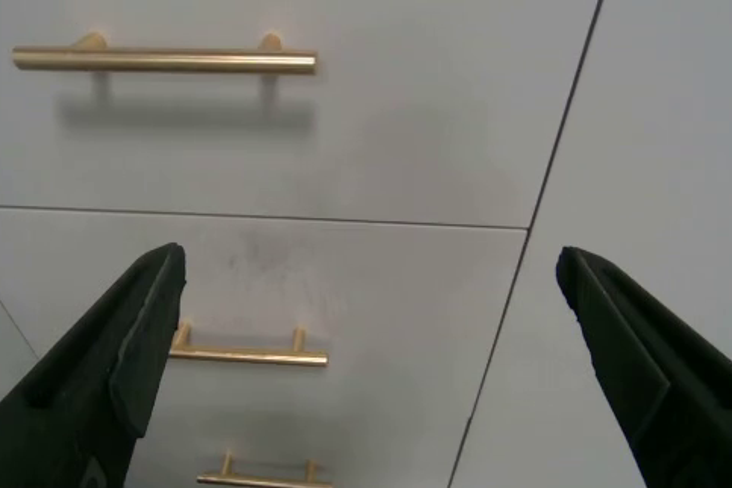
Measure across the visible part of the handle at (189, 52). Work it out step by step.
Actual size: about 12.8 cm
Edges: (14, 49), (315, 55)
Apparent size = sqrt((315 - 14)^2 + (55 - 49)^2) = 301 px
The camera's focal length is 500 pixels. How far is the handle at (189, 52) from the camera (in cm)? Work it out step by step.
Depth = focal length * actual size / apparent size = 500 * 12.8 / 301 = 21.3 cm
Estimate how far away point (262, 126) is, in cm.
25.1
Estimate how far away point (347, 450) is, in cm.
48.3
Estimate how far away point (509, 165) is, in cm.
25.7
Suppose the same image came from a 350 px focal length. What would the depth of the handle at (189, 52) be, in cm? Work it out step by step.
Depth = focal length * actual size / apparent size = 350 * 12.8 / 301 = 14.9 cm
